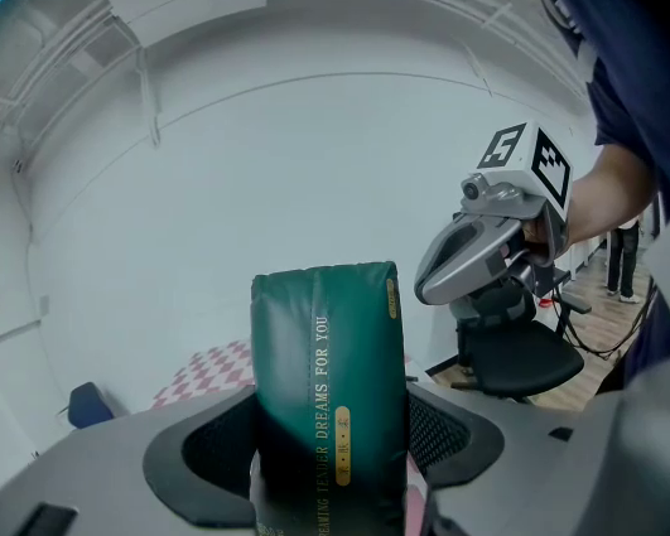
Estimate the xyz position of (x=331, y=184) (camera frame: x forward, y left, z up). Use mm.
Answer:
(970, 18, 438)

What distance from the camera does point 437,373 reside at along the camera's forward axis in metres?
1.19

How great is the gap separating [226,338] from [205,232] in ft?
1.98

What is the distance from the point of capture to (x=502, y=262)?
128mm

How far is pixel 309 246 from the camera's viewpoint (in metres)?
0.98

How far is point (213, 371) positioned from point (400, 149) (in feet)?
4.90

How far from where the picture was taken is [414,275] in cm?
108.7

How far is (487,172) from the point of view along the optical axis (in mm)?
151

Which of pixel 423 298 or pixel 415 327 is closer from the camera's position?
pixel 423 298

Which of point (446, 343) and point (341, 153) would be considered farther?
point (446, 343)

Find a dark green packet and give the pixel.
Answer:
(327,409)

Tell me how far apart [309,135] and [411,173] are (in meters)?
0.60

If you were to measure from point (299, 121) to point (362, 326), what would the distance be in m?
1.19

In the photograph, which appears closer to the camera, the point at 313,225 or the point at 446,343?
the point at 313,225

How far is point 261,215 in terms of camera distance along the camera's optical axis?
93.1 centimetres

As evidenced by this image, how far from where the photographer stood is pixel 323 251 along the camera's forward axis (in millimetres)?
997

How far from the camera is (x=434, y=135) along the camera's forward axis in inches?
40.40

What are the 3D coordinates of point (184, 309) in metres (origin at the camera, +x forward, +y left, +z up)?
(0.901, 0.863, -0.220)
